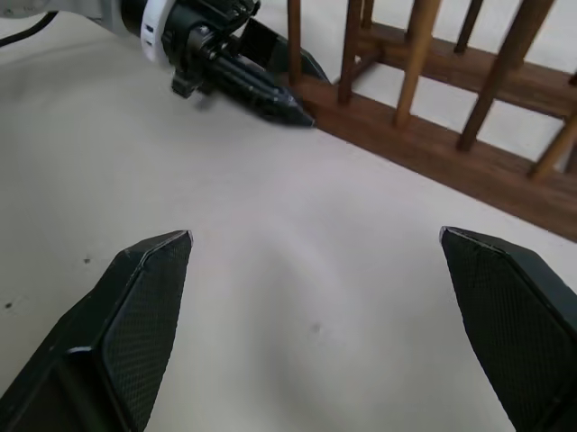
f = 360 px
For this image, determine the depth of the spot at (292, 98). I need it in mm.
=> 218 millimetres, roughly.
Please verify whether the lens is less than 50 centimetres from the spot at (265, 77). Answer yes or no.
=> yes
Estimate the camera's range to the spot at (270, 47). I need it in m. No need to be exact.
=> 0.25 metres from the camera.
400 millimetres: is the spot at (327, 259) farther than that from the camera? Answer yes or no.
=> no
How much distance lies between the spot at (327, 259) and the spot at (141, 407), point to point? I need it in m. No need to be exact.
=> Just about 0.11 metres.
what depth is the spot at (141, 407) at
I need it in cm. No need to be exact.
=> The depth is 7 centimetres.
